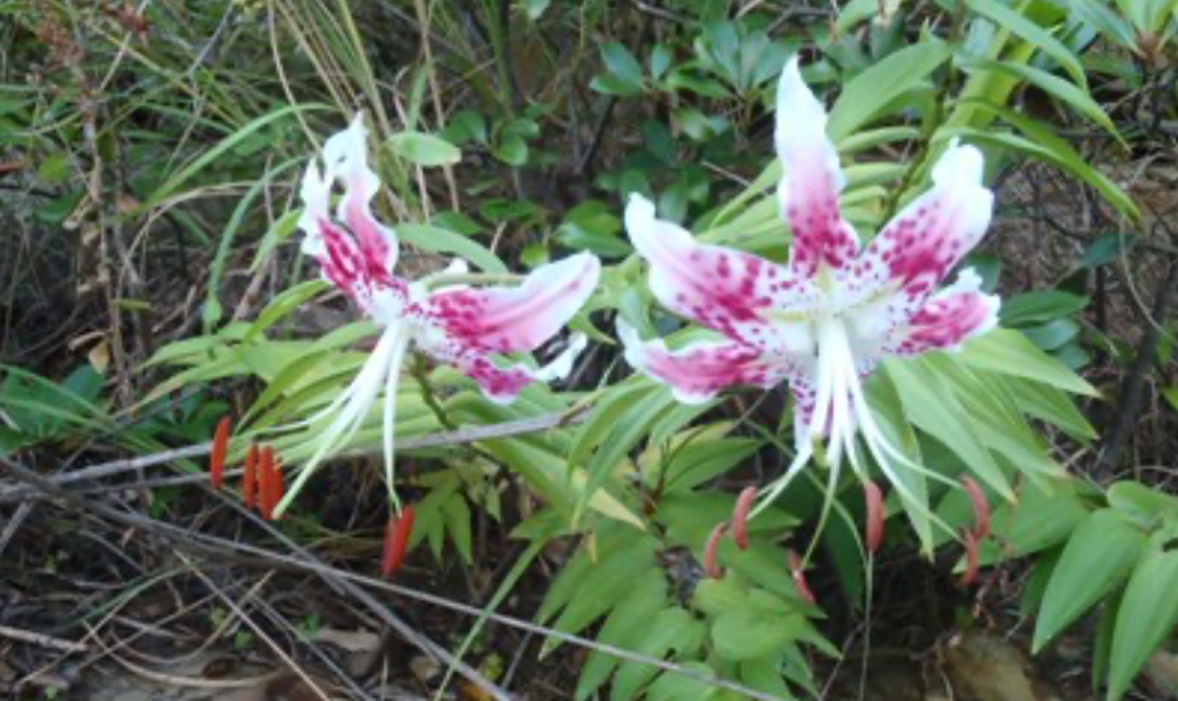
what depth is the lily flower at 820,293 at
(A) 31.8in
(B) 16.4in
A

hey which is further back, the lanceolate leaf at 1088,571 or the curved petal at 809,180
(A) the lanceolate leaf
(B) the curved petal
A

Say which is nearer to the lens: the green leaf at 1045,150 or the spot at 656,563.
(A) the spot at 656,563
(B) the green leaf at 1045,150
B

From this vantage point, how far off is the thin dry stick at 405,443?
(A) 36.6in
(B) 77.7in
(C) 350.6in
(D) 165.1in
A

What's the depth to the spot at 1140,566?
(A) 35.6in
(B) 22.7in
A

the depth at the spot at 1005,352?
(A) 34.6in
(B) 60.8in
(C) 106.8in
A

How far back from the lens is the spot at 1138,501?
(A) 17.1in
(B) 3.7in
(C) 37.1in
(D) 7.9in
C

